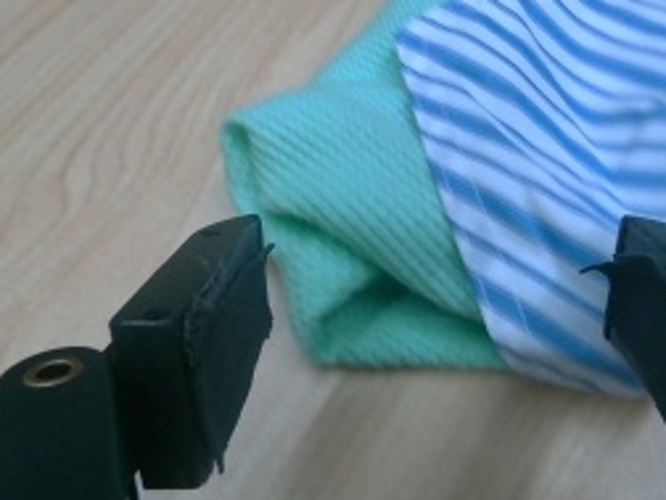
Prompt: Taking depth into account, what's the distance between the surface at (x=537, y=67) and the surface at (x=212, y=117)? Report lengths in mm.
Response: 90 millimetres

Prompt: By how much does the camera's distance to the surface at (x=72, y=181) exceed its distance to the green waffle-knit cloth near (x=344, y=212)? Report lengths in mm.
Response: 53 millimetres

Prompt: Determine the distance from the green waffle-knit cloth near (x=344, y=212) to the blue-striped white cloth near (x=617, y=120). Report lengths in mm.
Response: 68 millimetres

